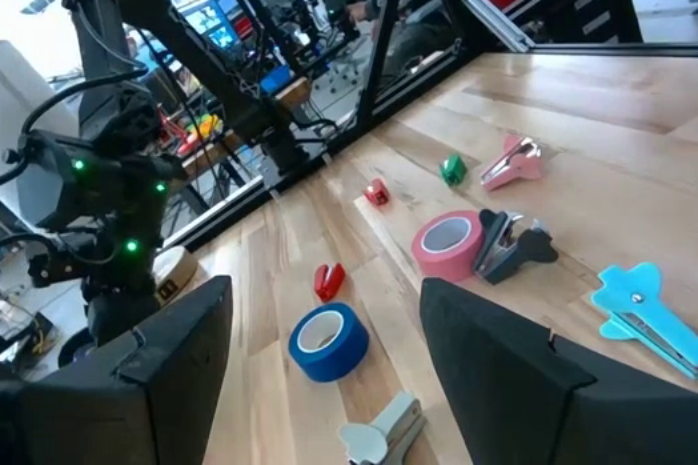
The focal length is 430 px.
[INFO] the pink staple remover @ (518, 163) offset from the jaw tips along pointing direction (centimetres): 28
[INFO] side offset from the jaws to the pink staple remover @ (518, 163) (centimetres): right: 19
